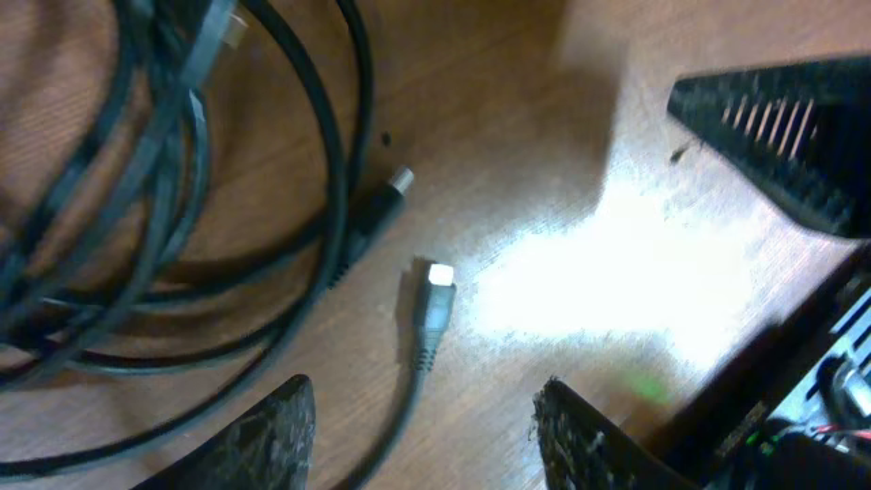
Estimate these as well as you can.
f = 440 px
What lateral correction lines the TCP up with the black USB plug at (376, 211) in cm? Leave out the unit. Count right as positive. -> -2.3
I need the approach-axis distance from the fingertips to the black USB plug at (376, 211). Use cm. Leave out the unit. -> 9.1
How big a vertical shift, in the tool frame, aims the gripper at the black USB plug at (376, 211) in cm? Leave out the unit. Positive means down. -> -0.8
